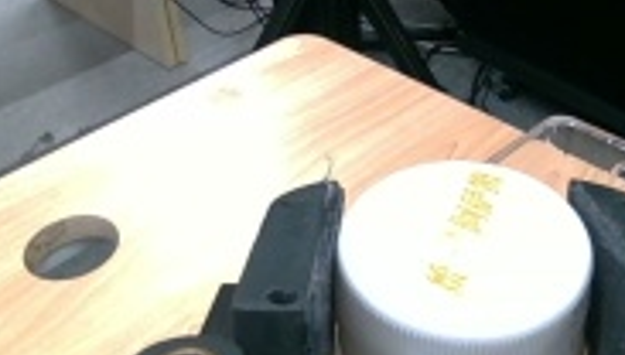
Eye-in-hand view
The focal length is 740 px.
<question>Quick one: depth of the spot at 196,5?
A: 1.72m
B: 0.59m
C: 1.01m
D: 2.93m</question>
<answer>A: 1.72m</answer>
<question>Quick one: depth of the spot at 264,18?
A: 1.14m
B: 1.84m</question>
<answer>B: 1.84m</answer>
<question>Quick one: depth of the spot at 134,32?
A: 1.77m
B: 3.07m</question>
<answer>A: 1.77m</answer>
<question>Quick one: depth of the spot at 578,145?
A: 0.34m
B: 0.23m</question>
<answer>A: 0.34m</answer>
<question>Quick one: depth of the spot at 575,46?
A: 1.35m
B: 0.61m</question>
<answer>A: 1.35m</answer>
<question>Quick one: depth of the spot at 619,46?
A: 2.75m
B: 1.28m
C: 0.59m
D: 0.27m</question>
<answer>B: 1.28m</answer>
